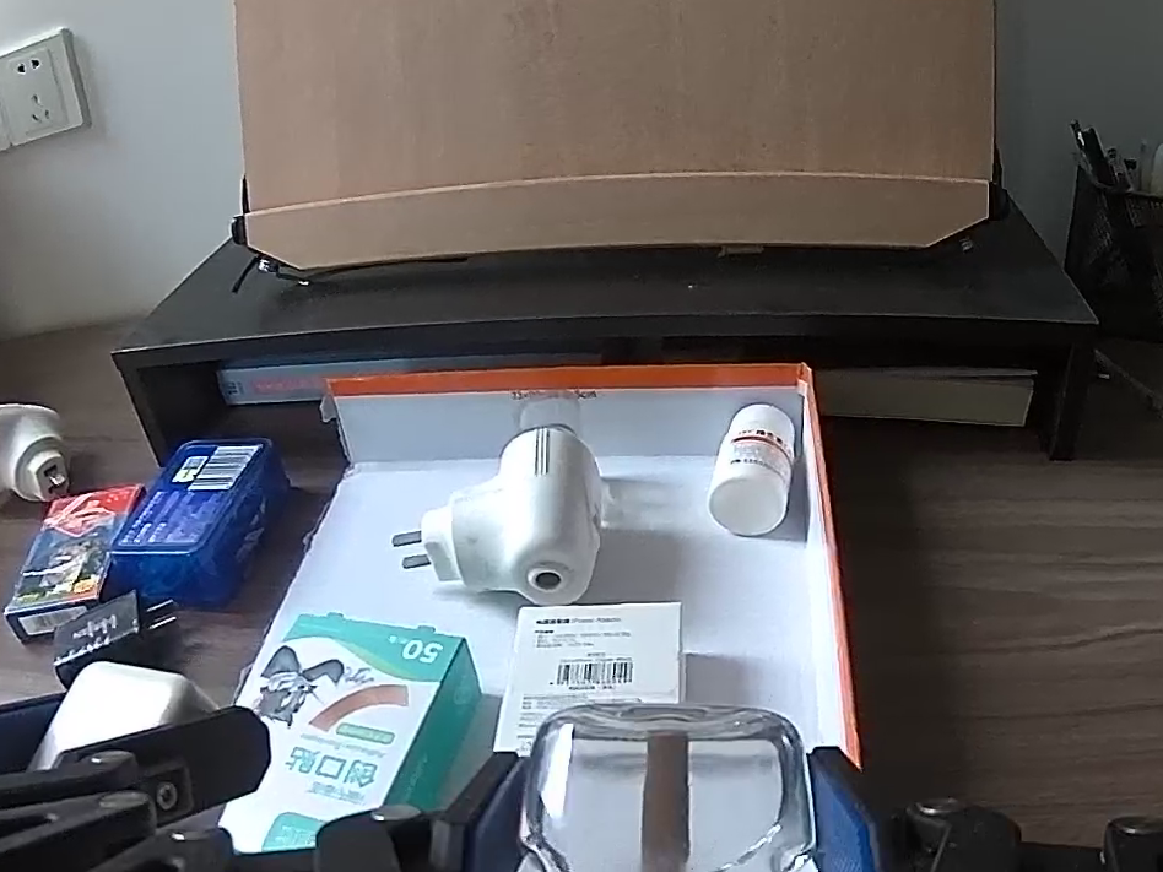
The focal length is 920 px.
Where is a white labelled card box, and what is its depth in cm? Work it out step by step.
Position in the image: (600, 660)
Edge pixels: (508, 680), (684, 675)
Size in the image = √((684 − 508)² + (680 − 675)²) = 176 px
Real size ≈ 5.8 cm
Distance = focal length × real size ÷ size in the image = 920 × 5.8 ÷ 176 = 30.3 cm
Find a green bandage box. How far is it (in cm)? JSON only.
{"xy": [364, 736], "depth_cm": 27.5}
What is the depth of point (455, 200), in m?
0.42
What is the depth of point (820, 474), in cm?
33.9
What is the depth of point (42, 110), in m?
0.52
